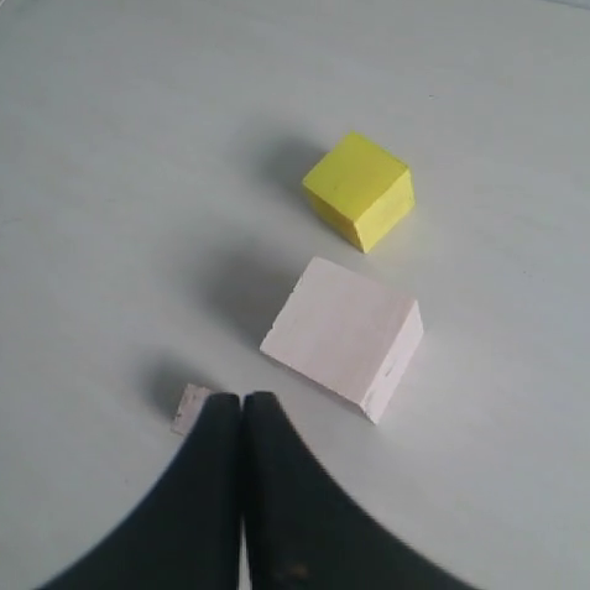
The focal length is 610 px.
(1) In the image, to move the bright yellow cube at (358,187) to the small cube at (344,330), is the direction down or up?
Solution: Down
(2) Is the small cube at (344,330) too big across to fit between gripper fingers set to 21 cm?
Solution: No
